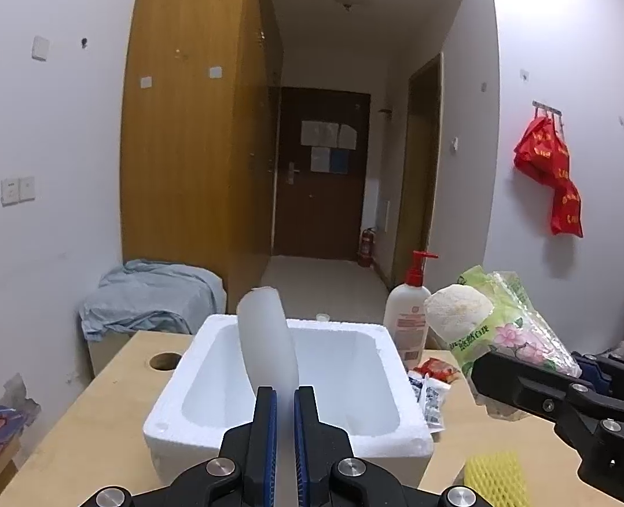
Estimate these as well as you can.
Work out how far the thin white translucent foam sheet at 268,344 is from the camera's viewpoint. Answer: Approximately 129 millimetres
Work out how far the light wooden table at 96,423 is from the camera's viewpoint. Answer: Approximately 357 millimetres
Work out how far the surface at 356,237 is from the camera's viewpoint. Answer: Approximately 4333 millimetres
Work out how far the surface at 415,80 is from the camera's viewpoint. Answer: Approximately 2766 millimetres
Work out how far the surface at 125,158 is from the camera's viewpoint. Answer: Approximately 1604 millimetres
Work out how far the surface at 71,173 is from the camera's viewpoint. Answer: Approximately 1195 millimetres
